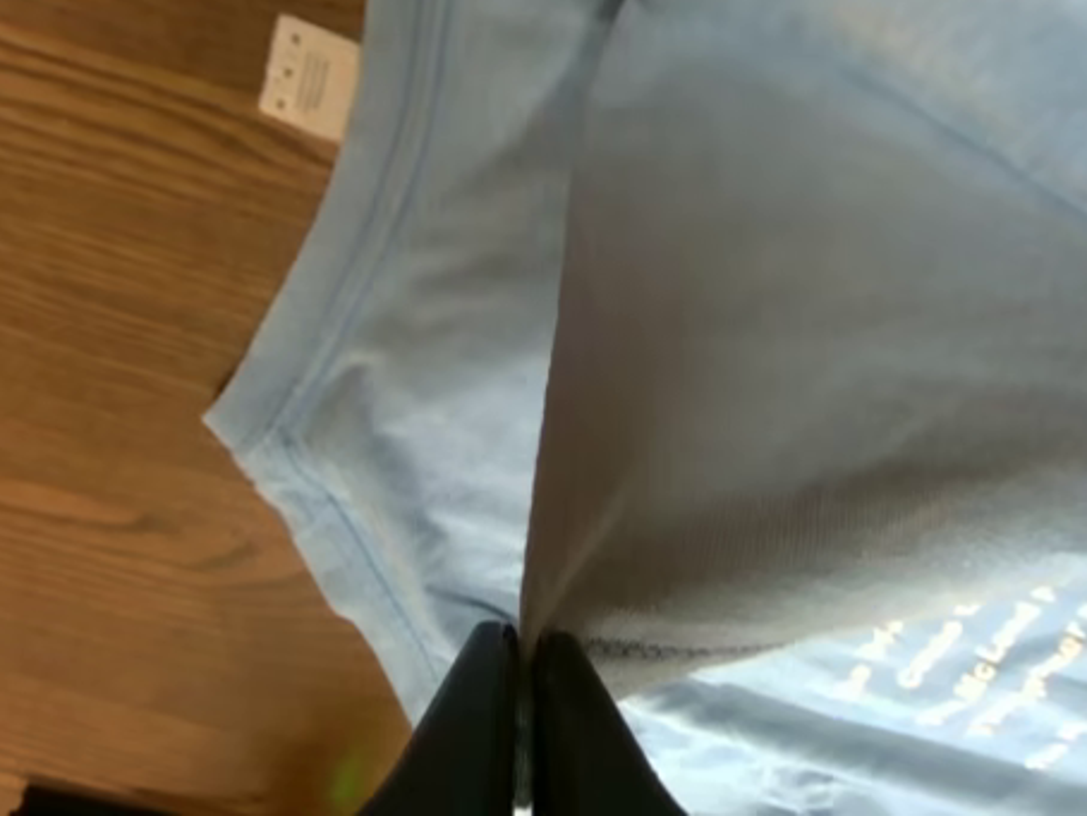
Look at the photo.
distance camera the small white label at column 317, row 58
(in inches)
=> The depth is 8 in.
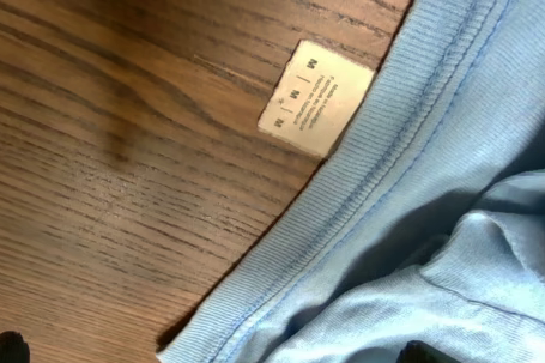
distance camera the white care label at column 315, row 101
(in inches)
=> The depth is 4 in.
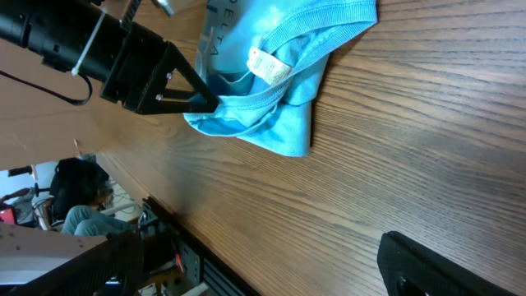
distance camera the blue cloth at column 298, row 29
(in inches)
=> The depth is 10 in.
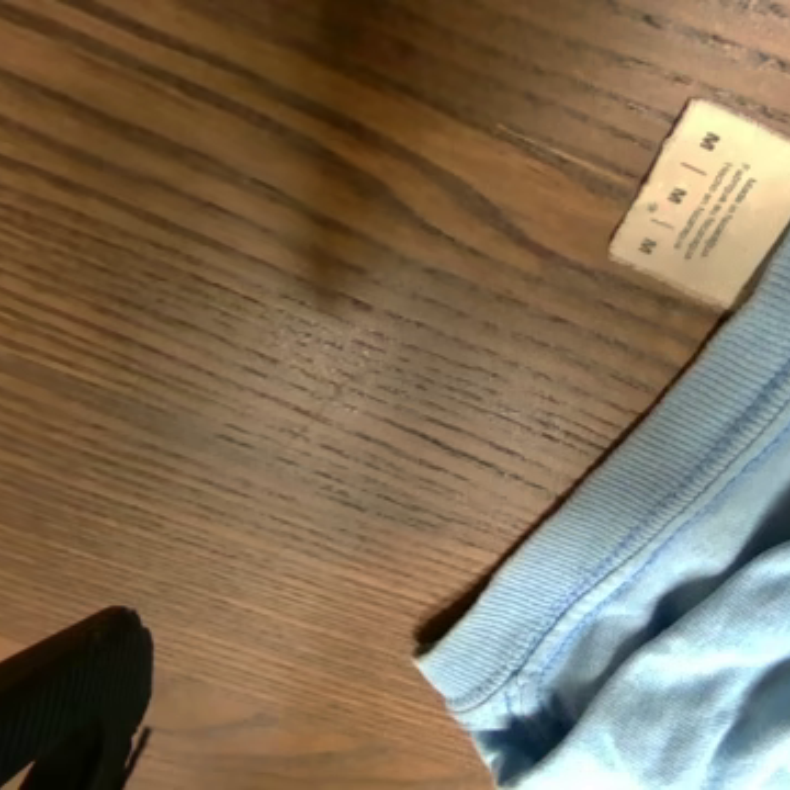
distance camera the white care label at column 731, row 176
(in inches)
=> The depth is 4 in.
